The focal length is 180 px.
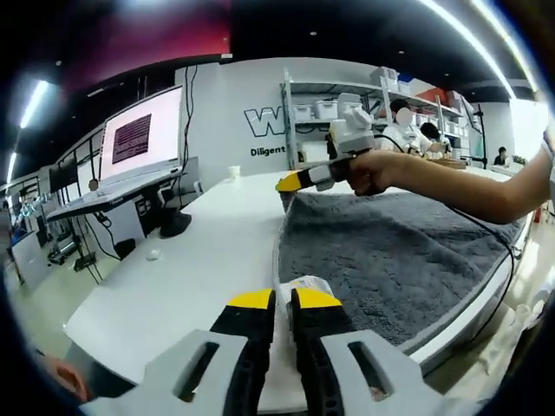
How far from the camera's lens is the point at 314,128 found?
2.75 metres

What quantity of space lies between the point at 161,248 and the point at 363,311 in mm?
328

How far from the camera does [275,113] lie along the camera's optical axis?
103.59 inches

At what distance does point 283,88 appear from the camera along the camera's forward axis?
2.46 metres

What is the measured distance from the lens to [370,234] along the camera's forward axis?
24.8 cm

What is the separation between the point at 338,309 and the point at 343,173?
0.23m

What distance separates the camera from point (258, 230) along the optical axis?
323mm

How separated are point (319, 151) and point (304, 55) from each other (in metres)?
1.82

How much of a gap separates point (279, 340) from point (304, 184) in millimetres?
223

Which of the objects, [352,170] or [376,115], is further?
[376,115]

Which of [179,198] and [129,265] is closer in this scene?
[129,265]

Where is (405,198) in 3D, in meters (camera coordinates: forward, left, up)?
(0.372, -0.303, 0.023)

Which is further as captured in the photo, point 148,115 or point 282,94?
point 282,94

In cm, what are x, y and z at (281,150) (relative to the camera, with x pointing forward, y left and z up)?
(281.2, -0.8, 91.9)

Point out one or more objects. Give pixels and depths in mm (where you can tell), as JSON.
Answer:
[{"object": "white table", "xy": [191, 269], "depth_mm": 218}, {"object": "laptop", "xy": [139, 147], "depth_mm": 371}, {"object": "grey towel", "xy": [390, 251], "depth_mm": 196}, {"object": "white label", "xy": [303, 284]}]

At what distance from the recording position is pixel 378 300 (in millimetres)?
130

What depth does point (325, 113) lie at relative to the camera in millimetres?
2116

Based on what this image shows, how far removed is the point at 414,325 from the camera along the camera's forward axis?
92 mm
